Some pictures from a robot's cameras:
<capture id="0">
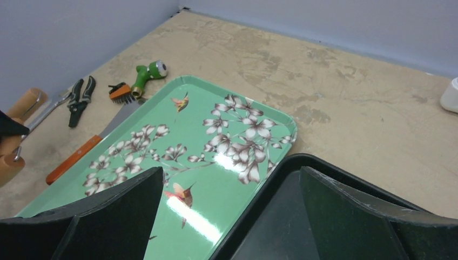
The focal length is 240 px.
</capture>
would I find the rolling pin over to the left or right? left
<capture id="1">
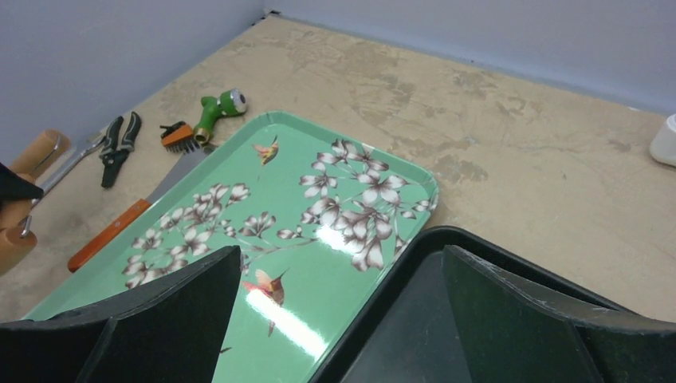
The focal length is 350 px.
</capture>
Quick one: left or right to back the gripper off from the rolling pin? right
